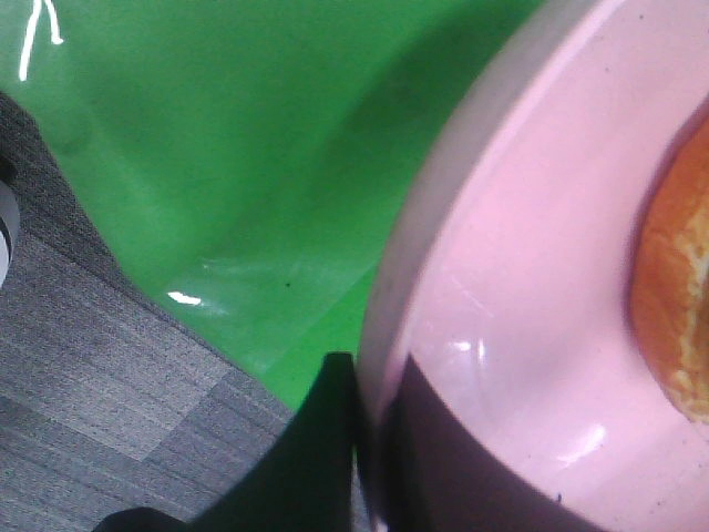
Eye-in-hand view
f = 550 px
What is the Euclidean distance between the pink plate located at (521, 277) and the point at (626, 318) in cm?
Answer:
4.7
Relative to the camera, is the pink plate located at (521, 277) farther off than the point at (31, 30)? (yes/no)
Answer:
No.
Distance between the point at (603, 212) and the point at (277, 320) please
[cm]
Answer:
14.3
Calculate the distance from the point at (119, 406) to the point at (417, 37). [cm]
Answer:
84.5
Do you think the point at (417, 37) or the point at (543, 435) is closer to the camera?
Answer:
point at (543, 435)
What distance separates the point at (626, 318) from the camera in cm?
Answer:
15.7
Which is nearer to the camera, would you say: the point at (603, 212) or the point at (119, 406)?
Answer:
point at (603, 212)
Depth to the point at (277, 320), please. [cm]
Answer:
23.6
